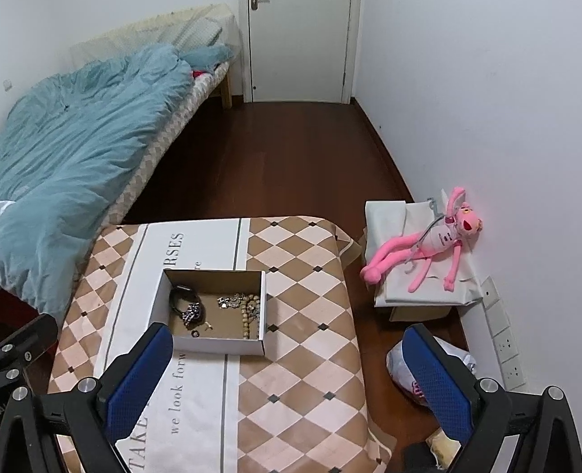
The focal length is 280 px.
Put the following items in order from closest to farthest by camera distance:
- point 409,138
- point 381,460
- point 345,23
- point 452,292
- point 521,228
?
1. point 381,460
2. point 521,228
3. point 452,292
4. point 409,138
5. point 345,23

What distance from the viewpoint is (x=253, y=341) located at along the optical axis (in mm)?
356

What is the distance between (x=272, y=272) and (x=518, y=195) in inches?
25.87

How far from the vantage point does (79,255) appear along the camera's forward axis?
1.583 ft

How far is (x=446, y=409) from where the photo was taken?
0.067 metres

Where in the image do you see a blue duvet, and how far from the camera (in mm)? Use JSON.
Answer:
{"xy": [55, 165], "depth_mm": 624}

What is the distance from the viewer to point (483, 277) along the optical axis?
70.1cm

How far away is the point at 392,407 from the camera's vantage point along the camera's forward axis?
0.703 metres

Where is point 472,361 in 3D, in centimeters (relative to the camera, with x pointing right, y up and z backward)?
(51.8, -34.8, -60.6)

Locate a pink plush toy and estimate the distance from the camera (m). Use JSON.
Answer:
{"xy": [424, 245], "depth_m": 0.833}

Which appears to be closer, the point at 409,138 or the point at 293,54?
the point at 409,138

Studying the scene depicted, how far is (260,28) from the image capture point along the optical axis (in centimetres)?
169.0

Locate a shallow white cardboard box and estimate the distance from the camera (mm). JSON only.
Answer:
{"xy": [216, 343], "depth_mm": 362}

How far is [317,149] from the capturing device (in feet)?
5.442

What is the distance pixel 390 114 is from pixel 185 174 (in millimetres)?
1226

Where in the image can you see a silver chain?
(231, 300)

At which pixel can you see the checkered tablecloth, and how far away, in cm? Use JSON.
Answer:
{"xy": [302, 345], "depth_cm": 41.8}

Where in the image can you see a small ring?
(195, 334)

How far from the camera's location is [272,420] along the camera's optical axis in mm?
335

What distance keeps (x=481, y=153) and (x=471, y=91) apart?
21.7 centimetres

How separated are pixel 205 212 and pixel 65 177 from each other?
30.63 inches

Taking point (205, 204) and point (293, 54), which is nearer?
point (205, 204)

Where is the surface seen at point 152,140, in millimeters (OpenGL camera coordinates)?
(-487, 344, -855)
